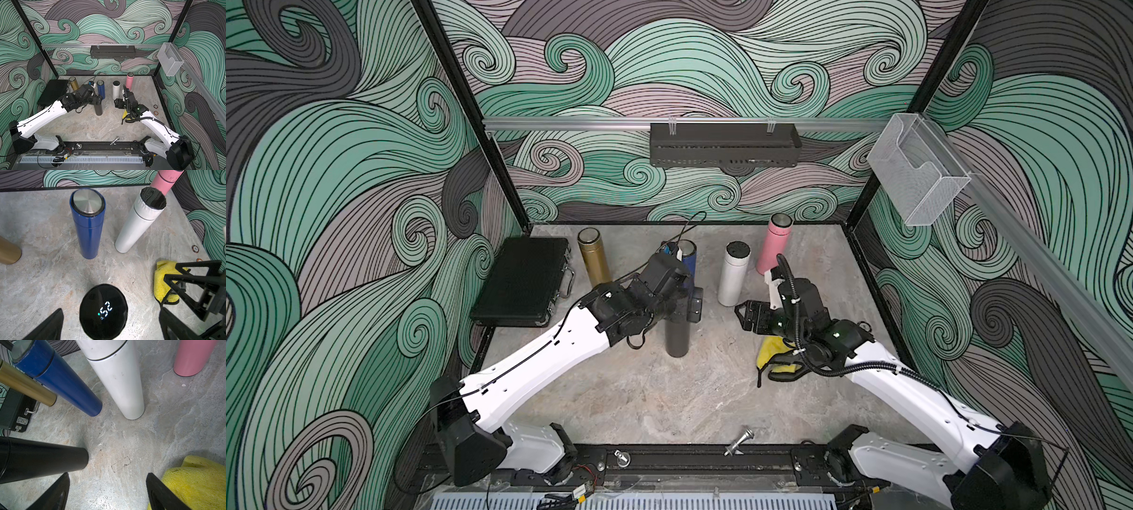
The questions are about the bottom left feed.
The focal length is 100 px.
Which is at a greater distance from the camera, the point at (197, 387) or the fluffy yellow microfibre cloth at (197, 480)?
The point at (197, 387)
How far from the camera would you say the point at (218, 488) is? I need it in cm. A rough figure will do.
Around 16 centimetres
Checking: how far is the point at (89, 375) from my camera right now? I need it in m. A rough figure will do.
Around 0.40 metres
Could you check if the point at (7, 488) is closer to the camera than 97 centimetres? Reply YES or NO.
YES
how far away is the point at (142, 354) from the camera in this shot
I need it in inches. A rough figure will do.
Around 13 inches
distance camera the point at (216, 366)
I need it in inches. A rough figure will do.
Around 10 inches
